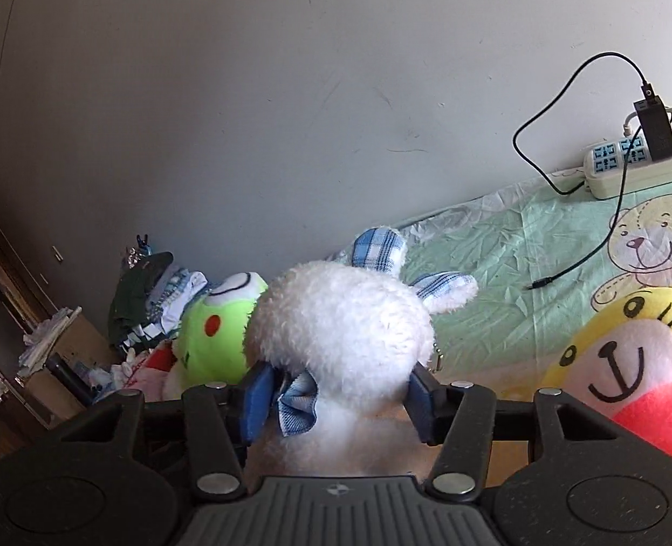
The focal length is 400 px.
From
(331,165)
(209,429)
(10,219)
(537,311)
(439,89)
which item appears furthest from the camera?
(10,219)

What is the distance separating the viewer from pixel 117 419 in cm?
7.8

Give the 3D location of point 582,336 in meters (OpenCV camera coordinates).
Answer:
(0.158, 0.041, 0.223)

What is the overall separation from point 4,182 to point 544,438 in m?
2.312

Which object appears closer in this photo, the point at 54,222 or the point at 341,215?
the point at 341,215

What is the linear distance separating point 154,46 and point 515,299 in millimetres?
816

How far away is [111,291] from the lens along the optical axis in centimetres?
149.6

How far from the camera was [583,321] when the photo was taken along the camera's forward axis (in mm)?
306

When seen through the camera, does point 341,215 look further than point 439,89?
Yes

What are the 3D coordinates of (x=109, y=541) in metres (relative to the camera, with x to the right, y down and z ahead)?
(-0.032, 0.038, 0.041)

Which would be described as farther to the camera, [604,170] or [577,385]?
[604,170]

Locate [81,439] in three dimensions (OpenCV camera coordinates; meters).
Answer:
(-0.054, 0.035, 0.067)

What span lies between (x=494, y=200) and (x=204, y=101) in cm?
57.6

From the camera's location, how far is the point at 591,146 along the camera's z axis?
1.564 ft

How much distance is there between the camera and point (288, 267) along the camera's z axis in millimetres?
912

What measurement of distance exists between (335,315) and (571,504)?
0.277 feet

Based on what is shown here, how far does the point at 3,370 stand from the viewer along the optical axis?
9.981ft

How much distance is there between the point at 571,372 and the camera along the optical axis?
0.208m

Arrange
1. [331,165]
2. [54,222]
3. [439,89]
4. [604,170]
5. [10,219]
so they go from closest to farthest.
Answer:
[604,170] → [439,89] → [331,165] → [54,222] → [10,219]

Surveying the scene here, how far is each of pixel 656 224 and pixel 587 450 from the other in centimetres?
40.0

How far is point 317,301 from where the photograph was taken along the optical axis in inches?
4.82

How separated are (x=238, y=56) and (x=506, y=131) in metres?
0.475

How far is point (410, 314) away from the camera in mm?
124
